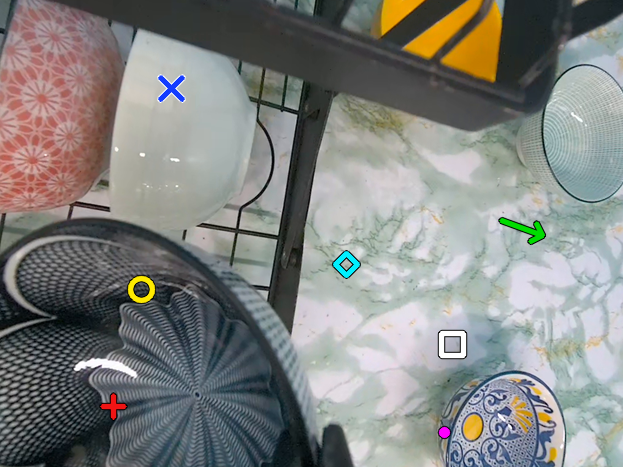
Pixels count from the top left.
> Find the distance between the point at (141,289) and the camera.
0.139 meters.
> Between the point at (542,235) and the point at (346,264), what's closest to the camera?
The point at (346,264).
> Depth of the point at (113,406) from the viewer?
0.148 meters.
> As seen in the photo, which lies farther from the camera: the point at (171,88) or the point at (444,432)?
The point at (444,432).
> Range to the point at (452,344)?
0.399 meters.
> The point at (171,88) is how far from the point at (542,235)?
0.398 meters.
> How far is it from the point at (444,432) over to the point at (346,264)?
0.152 meters.
